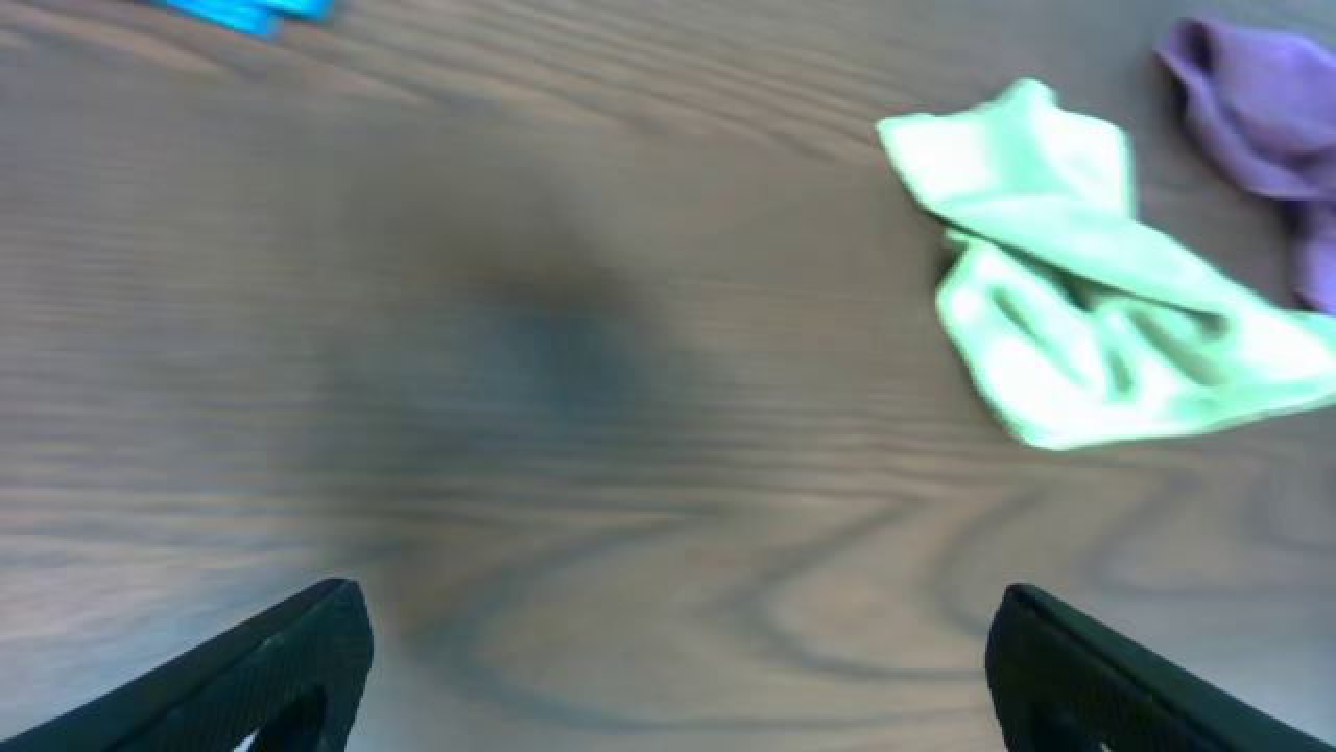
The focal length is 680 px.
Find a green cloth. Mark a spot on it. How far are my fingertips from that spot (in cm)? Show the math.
Where the fingertips would meet: pixel (667, 617), depth ≈ 9.5 cm
Green cloth: pixel (1119, 345), depth ≈ 35.0 cm
Forward = object depth − fingertip depth = 35.0 − 9.5 = 25.5 cm
Right of the fingertips ≈ 23.3 cm
Down from the fingertips ≈ -5.0 cm
Straight-line distance = √(forward² + right² + down²) = √(25.5² + 23.3² + (-5.0)²) = 34.9 cm
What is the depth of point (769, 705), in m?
0.257
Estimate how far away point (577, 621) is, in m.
0.242
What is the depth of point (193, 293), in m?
0.229
